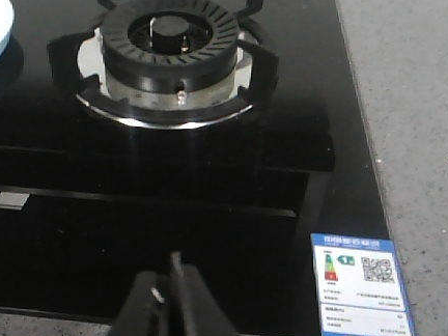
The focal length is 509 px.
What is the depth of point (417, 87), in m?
0.406
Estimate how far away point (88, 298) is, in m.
0.270
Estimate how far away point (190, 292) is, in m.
0.099
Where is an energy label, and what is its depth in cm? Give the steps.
Pixel: (361, 290)
Opposite edges: (317, 298), (404, 288)
Apparent span = √((404 − 317)² + (298 − 288)²) = 88 px
True span ≈ 4.7 cm
Depth = focal length × true span / apparent span = 509 × 4.7 / 88 = 27.2 cm
